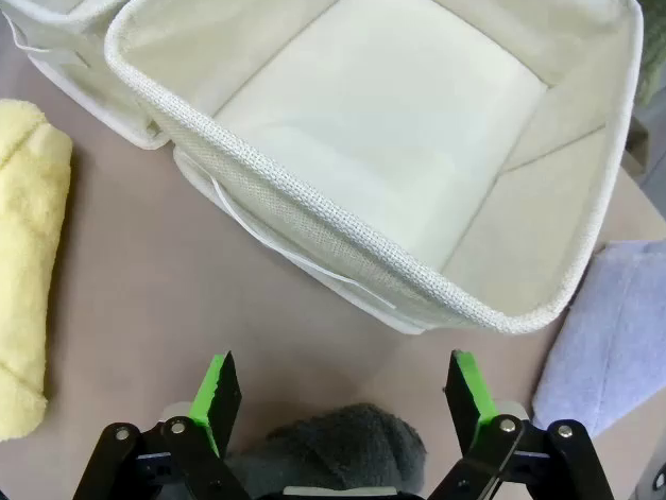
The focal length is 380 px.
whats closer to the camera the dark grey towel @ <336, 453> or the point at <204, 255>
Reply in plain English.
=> In this photo, of the dark grey towel @ <336, 453> and the point at <204, 255>, the one closer to the camera is the dark grey towel @ <336, 453>.
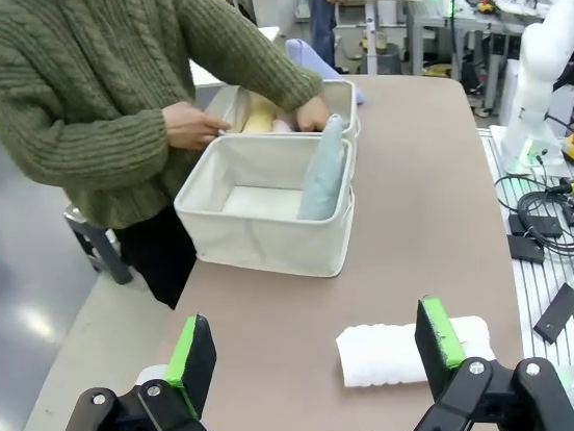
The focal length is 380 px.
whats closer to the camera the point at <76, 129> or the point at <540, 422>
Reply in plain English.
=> In this photo, of the point at <76, 129> and the point at <540, 422>, the one closer to the camera is the point at <540, 422>.
